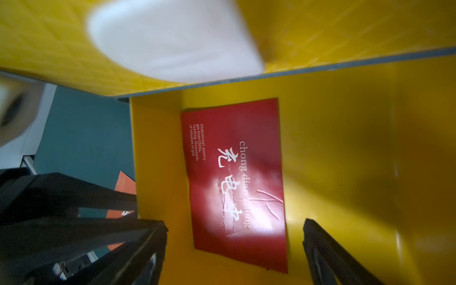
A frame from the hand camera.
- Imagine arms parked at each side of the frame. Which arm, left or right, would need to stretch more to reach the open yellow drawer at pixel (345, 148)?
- left
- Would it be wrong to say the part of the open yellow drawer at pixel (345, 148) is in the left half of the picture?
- yes
